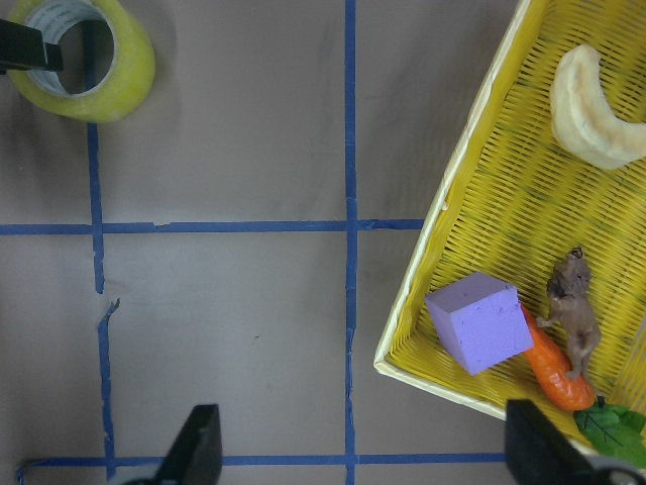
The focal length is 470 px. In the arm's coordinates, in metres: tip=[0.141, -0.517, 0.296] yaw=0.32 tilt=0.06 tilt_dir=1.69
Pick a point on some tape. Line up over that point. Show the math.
Tape: pixel (122, 90)
Spot straight below the gripper: (336, 290)
Gap right in the picture ≈ -0.181 m
Gap up in the picture ≈ 0.183 m
Picture right, in the arm's axes = (cos(yaw), sin(yaw)) = (cos(0.32), sin(0.32)) = (0.949, 0.315)
Picture up, in the arm's axes = (-sin(yaw), cos(yaw)) = (-0.315, 0.949)
Move = gap right × picture right + gap up × picture up = -0.181 × (0.949, 0.315) + 0.183 × (-0.315, 0.949) = (-0.229, 0.117) m
New position = tip + move = (0.141, -0.517) + (-0.229, 0.117) = (-0.088, -0.400) m
Length of the move = √((-0.229)² + 0.117²) = 0.257 m
Lined up before the move (within 0.02 m)? 0.257 ≥ 0.02, so no
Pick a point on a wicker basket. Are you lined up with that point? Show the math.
Wicker basket: pixel (519, 201)
Spot straight below the gripper: (336, 290)
Gap right in the picture ≈ 0.174 m
Gap up in the picture ≈ 0.083 m
Picture right, in the arm's axes = (cos(yaw), sin(yaw)) = (cos(0.32), sin(0.32)) = (0.949, 0.315)
Picture up, in the arm's axes = (-sin(yaw), cos(yaw)) = (-0.315, 0.949)
Move = gap right × picture right + gap up × picture up = 0.174 × (0.949, 0.315) + 0.083 × (-0.315, 0.949) = (0.139, 0.134) m
New position = tip + move = (0.141, -0.517) + (0.139, 0.134) = (0.280, -0.383) m
Length of the move = √(0.139² + 0.134²) = 0.193 m
Lined up (within 0.02 m)? 0.193 ≥ 0.02, so no
